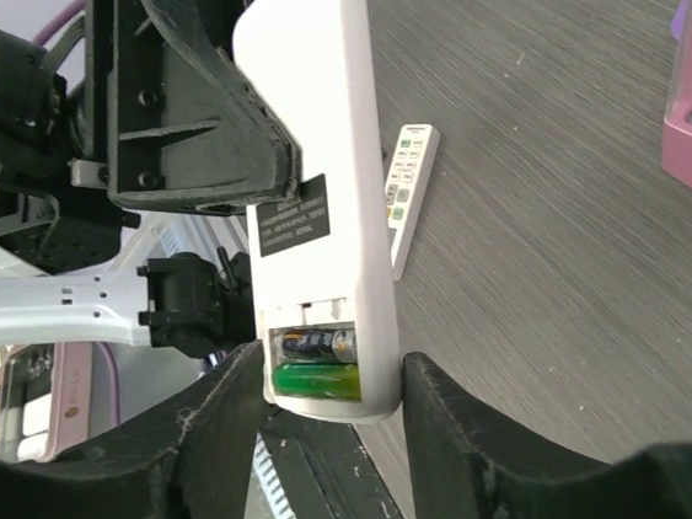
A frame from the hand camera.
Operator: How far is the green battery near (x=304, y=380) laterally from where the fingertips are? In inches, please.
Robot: About 0.3 in to the left.
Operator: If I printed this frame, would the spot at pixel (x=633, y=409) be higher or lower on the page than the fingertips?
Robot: In the frame, the spot at pixel (x=633, y=409) appears lower than the fingertips.
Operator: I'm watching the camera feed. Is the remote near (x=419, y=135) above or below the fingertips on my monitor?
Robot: In the image, the remote near (x=419, y=135) is above the fingertips.
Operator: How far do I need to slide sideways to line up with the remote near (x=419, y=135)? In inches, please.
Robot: I'd say 3.0 in to the right.
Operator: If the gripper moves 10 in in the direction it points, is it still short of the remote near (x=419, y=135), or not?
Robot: yes
